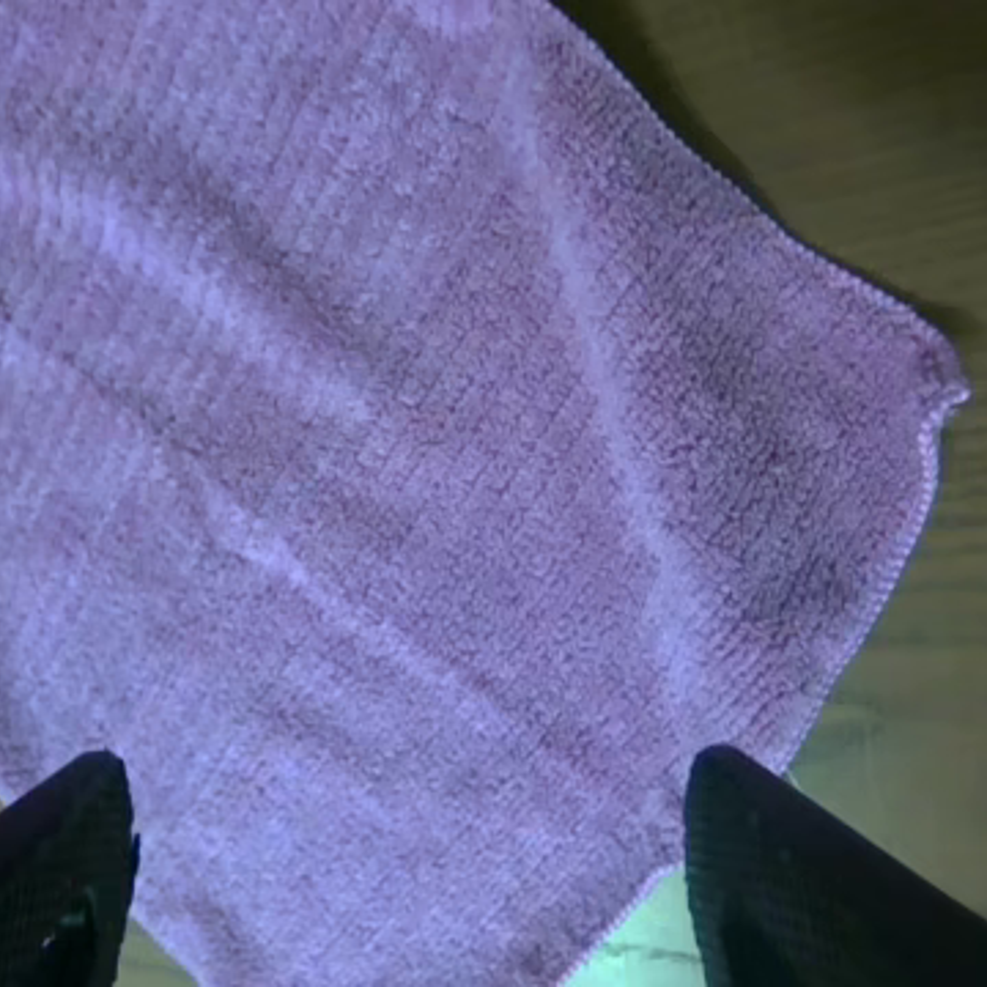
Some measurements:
Say the depth of the purple cloth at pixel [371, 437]. Answer in cm.
Answer:
About 23.9cm
What is the lateral distance, with direction, from the gripper tips to the purple cloth (cm)?
Answer:
0.8cm to the left
